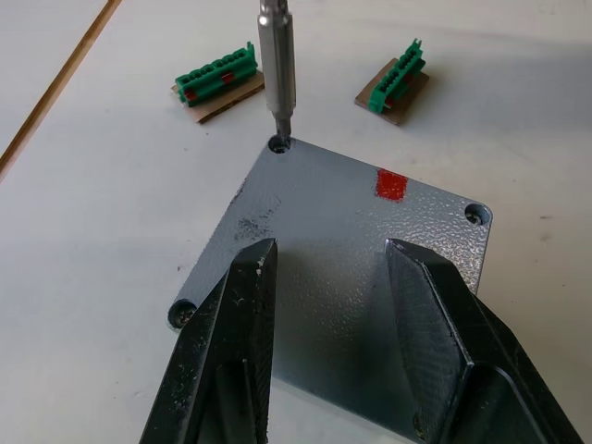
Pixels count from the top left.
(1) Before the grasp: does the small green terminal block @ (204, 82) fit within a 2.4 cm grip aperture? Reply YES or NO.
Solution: YES.
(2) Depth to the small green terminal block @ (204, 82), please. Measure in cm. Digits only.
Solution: 18.3
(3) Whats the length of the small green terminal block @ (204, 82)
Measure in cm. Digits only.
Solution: 4.5
